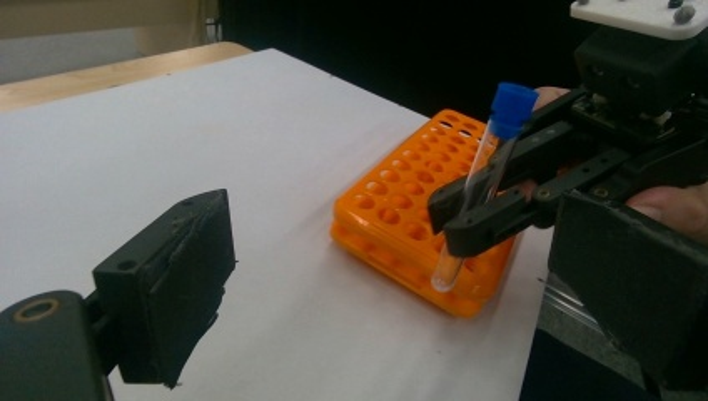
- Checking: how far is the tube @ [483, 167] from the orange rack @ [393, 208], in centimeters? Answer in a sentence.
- They're about 11.7 centimeters apart.
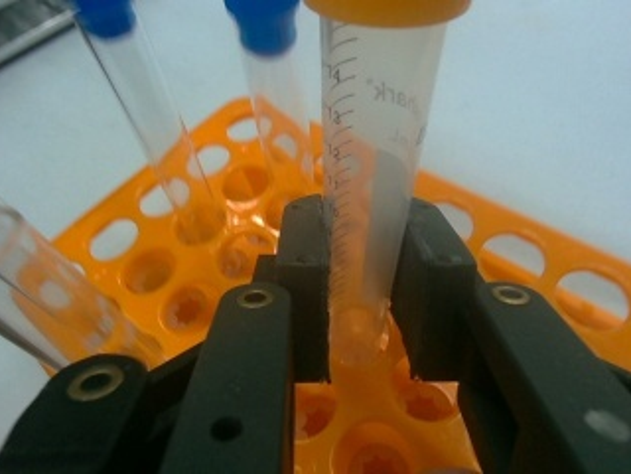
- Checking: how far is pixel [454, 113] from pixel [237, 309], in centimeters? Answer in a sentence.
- They're about 20.2 centimeters apart.
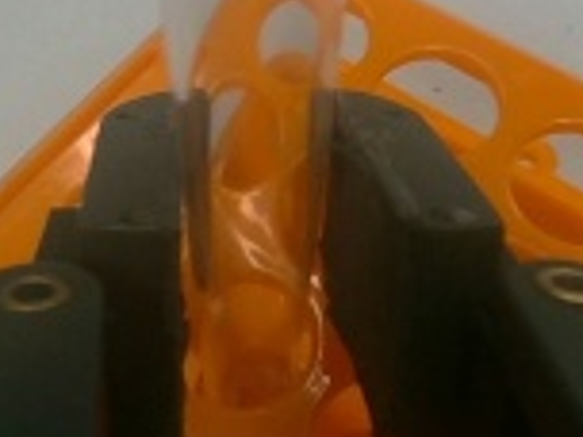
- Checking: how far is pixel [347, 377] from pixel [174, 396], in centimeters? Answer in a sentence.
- They're about 2.4 centimeters apart.
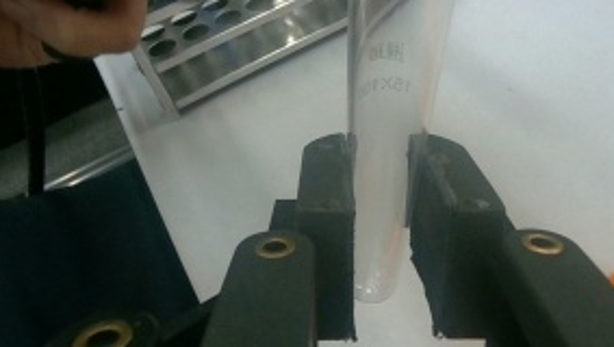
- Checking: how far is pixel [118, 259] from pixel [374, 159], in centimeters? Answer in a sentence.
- They're about 28.7 centimeters apart.
